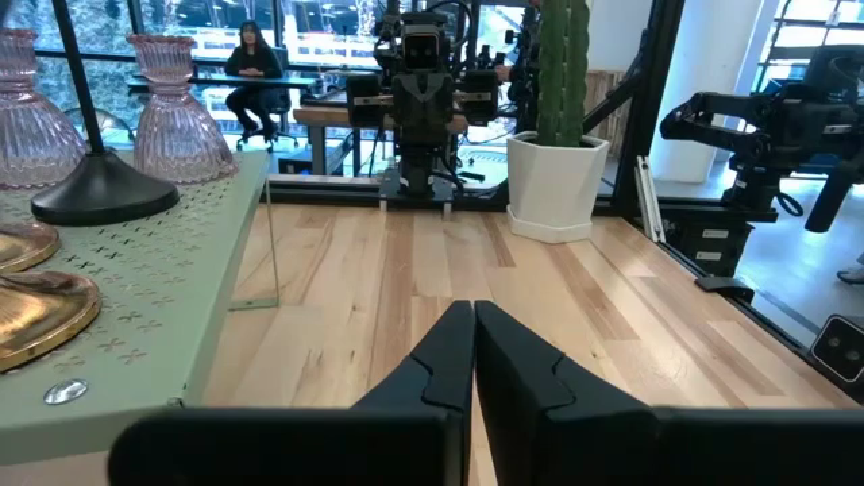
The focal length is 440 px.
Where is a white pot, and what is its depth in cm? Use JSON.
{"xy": [554, 173], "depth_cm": 61.5}
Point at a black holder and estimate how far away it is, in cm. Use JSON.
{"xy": [105, 195], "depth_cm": 23.3}
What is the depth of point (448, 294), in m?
0.499
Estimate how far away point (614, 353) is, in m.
0.415
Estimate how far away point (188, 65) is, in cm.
31.1
